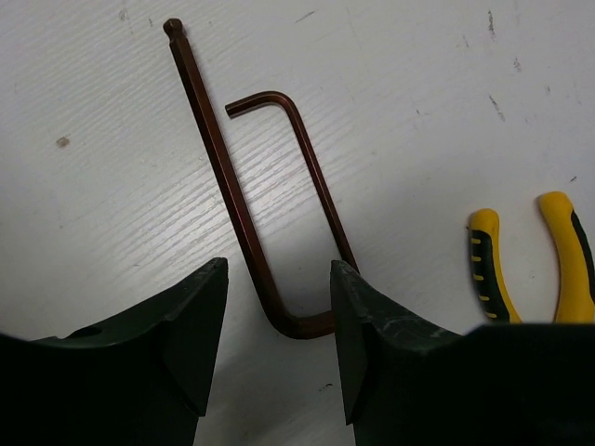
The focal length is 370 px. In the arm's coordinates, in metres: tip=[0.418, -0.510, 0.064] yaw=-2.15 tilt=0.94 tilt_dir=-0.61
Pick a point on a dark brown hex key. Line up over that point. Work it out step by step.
Dark brown hex key: at (310, 327)
Where the gripper would land: (277, 262)
Gap right in the picture ≈ 0.017 m
Gap up in the picture ≈ -0.032 m
Picture right, in the arm's axes = (cos(yaw), sin(yaw)) = (cos(-2.15), sin(-2.15)) = (-0.547, -0.837)
Picture up, in the arm's axes = (-sin(yaw), cos(yaw)) = (0.837, -0.547)
Move = gap right × picture right + gap up × picture up = 0.017 × (-0.547, -0.837) + (-0.032) × (0.837, -0.547) = (-0.036, 0.003) m
New position = tip + move = (0.418, -0.510) + (-0.036, 0.003) = (0.382, -0.507) m
Length of the move = √((-0.036)² + 0.003²) = 0.036 m
Lined up before the move (within 0.02 m)? 0.036 ≥ 0.02, so no
